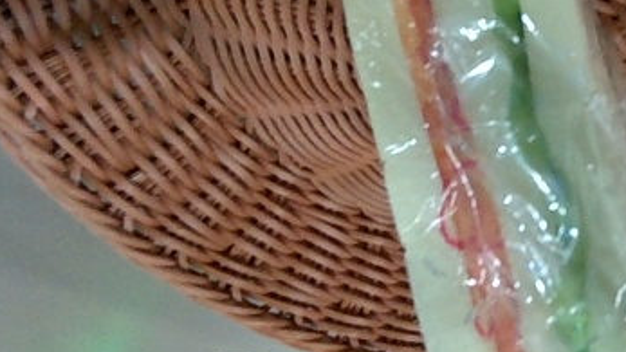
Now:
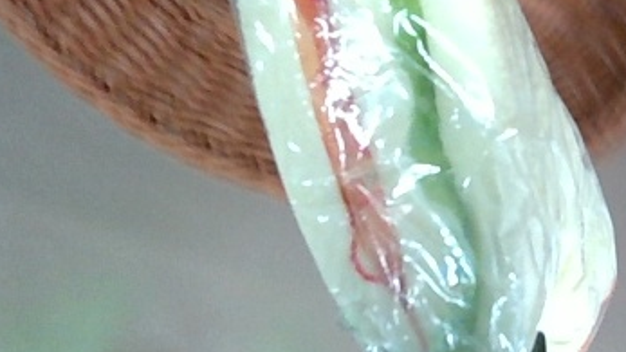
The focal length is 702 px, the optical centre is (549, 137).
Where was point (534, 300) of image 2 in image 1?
moved
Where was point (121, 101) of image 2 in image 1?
[188, 270]
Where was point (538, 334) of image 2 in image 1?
moved
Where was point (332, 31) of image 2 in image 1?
moved
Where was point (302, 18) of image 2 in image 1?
moved
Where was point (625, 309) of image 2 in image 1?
out of view
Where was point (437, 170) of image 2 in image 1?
moved
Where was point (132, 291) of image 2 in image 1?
out of view
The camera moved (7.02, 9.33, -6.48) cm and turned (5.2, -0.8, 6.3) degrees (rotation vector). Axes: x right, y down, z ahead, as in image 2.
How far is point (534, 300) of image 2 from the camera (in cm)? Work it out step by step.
Same point in image 1: it moved, so can't triangulate
Depth ≈ 13.1 cm
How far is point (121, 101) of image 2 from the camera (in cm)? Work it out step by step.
Same point in image 1: (188, 270)
Lens distortion: small
Corrected for the turn = (188, 270) rotated by (-5.2, 0.8, -6.3) degrees = (212, 375)
Disparity in y = 375 − 101 = 274 px
Pixels from centre = 375 − 137 = 238 px
Depth = (focal length × move down − pixels from centre × move ahead) ÷ disparity = (702 × 9.33 − 238 × (-6.48)) ÷ 274 = (6549.66 − (-1542.24)) ÷ 274 = 8091.9 ÷ 274 = 29.5 cm
